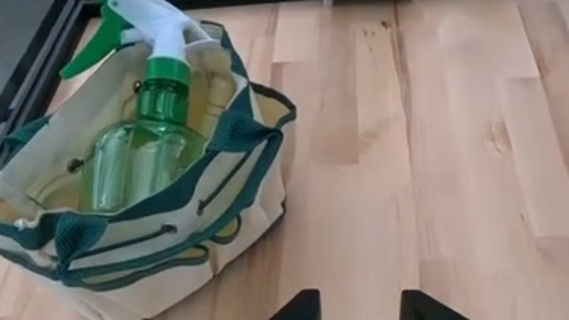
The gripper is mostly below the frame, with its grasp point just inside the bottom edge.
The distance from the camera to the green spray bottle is 0.297 m.
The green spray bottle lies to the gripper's left.
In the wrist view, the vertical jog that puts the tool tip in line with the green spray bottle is 0.001 m up.
